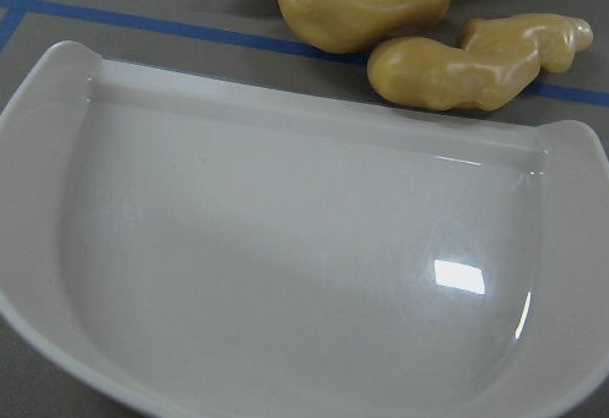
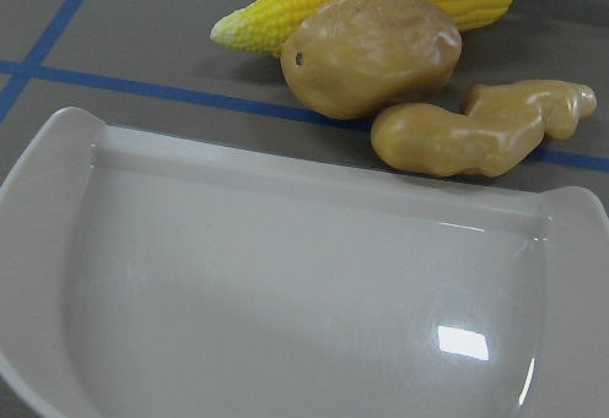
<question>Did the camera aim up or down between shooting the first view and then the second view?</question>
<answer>Up.</answer>
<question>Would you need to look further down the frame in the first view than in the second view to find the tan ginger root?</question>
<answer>No.</answer>
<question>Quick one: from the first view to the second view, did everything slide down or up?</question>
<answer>Down.</answer>
